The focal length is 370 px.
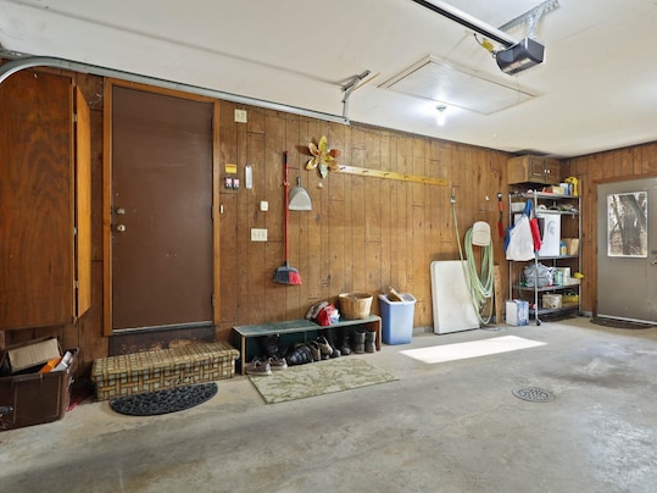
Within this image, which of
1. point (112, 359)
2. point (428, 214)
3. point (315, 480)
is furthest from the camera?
point (428, 214)

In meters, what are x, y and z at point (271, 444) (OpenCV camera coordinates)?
(-0.36, 1.27, 2.42)

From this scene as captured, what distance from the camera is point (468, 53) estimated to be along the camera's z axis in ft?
9.35

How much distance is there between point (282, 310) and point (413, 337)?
197 cm

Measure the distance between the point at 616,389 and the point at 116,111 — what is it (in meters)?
5.07

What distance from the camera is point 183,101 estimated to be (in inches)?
148

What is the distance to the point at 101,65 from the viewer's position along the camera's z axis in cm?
323

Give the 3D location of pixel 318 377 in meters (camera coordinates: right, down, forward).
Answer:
(-0.09, 1.25, 3.57)

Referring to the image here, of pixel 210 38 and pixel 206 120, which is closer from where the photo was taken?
pixel 210 38

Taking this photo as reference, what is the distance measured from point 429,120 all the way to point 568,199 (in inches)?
148

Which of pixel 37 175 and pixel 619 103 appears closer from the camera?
pixel 37 175

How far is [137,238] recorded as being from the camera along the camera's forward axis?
3.56 m

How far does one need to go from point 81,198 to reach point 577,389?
439 centimetres

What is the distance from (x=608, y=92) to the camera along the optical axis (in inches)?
142

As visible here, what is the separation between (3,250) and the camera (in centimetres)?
260

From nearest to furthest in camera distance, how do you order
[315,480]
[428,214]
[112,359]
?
[315,480]
[112,359]
[428,214]

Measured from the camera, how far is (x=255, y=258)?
413 centimetres

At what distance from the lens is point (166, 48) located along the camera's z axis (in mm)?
2921

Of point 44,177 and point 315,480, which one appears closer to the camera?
point 315,480

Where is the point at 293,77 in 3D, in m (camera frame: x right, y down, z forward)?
(-0.31, -1.52, 3.38)

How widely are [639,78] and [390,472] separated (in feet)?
12.9

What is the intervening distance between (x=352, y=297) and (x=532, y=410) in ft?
7.74

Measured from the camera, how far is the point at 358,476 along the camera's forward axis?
2.07 meters
